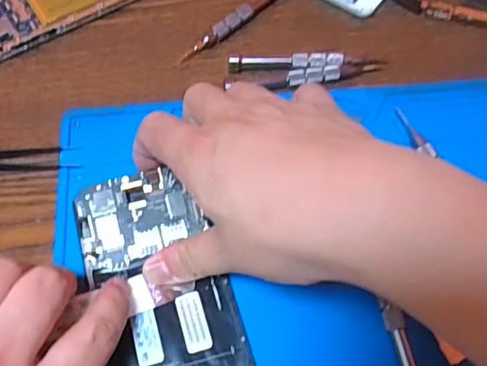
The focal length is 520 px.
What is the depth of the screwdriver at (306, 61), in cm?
34.0
